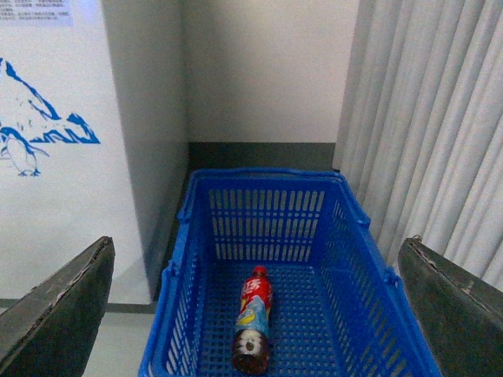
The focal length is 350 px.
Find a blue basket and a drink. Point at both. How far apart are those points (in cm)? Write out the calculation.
Blue basket: pixel (343, 320), depth ≈ 62.1 cm
Drink: pixel (251, 344), depth ≈ 59.1 cm
Offset across the image ≈ 17.1 cm
Depth offset = 62.1 − 59.1 = 3.0 cm
Total distance = √(offset across the image² + depth offset²) = √(17.1² + 3.0²) = 17.4 cm
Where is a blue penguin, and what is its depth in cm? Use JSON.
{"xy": [17, 148], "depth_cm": 46.8}
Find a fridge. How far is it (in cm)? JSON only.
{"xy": [67, 116], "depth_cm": 44.4}
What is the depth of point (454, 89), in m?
0.470
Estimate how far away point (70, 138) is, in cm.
46.0
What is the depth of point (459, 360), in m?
0.078
